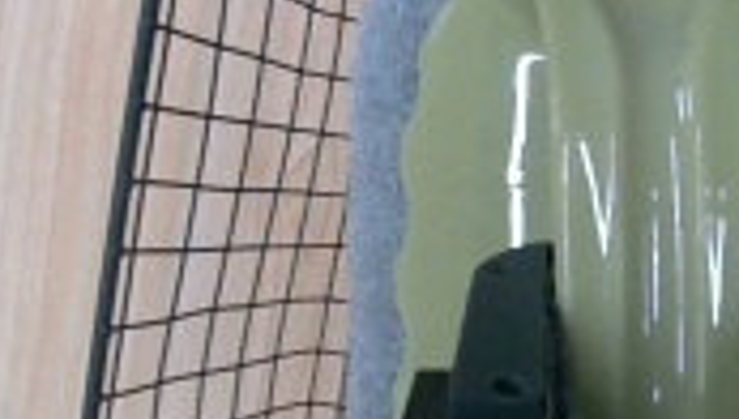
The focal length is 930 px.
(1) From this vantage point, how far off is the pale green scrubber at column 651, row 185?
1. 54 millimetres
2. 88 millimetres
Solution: 2
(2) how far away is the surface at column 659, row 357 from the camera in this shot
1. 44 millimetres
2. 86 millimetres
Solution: 2
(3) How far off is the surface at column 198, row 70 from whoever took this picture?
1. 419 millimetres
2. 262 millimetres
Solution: 2
